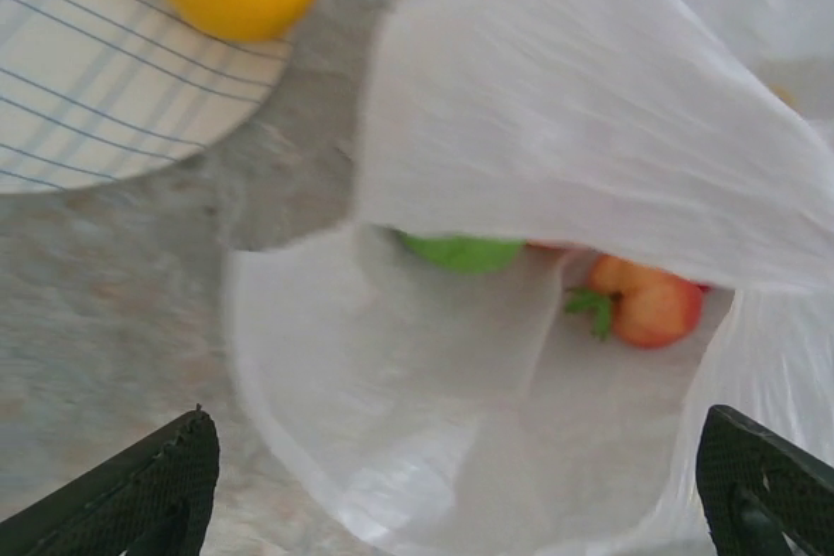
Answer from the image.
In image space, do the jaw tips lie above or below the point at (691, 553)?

Above

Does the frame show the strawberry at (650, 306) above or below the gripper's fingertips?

Above

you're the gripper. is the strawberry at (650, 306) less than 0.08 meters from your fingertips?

No

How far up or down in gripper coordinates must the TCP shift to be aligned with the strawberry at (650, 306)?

Down by 0.076 meters

